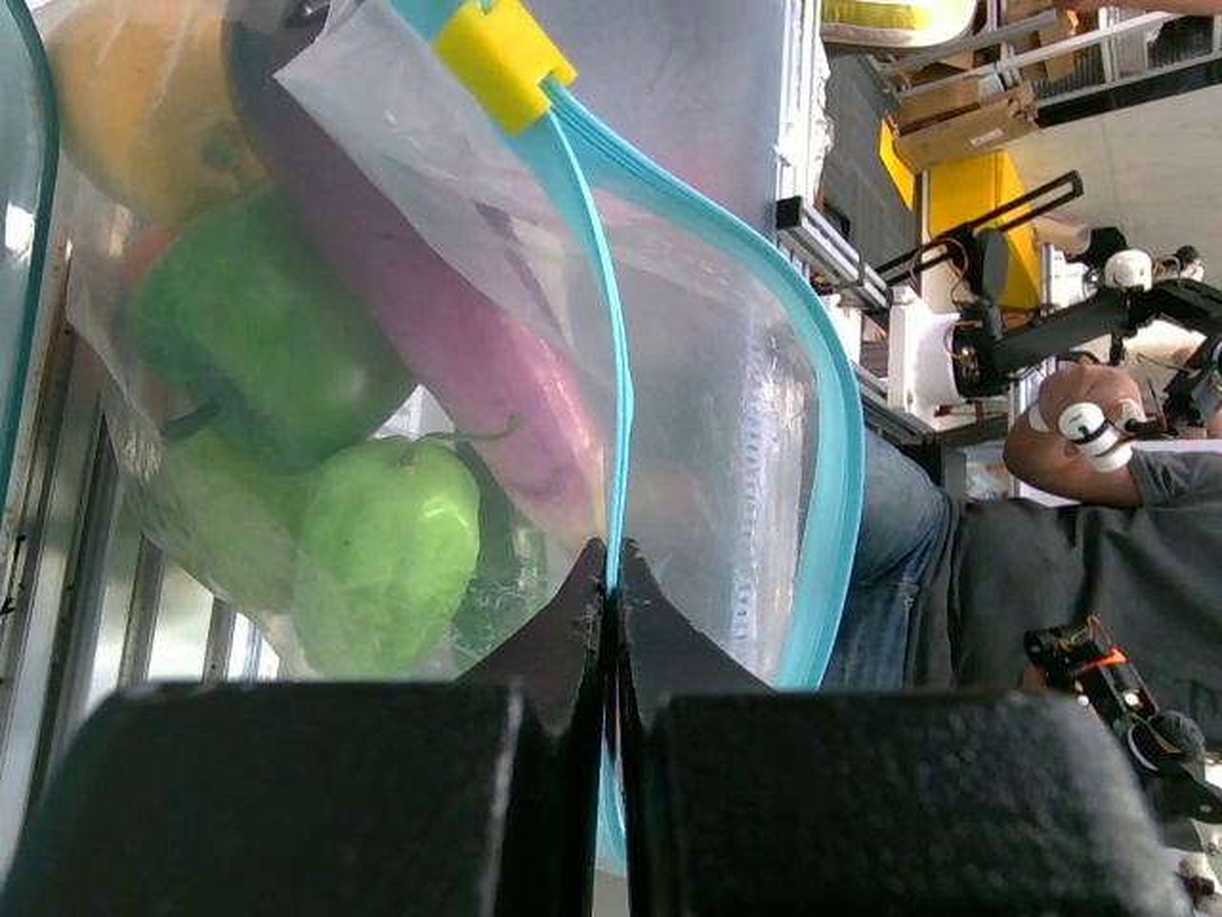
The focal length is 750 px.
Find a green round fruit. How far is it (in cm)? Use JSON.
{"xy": [382, 547], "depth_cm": 17.8}
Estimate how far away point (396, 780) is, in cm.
3.2
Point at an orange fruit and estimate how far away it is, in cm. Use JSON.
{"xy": [134, 96], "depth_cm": 18.2}
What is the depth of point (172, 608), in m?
0.288
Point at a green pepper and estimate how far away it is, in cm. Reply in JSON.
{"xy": [247, 346], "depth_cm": 18.0}
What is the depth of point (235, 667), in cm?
30.4
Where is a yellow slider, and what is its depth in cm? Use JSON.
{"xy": [499, 58], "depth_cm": 10.3}
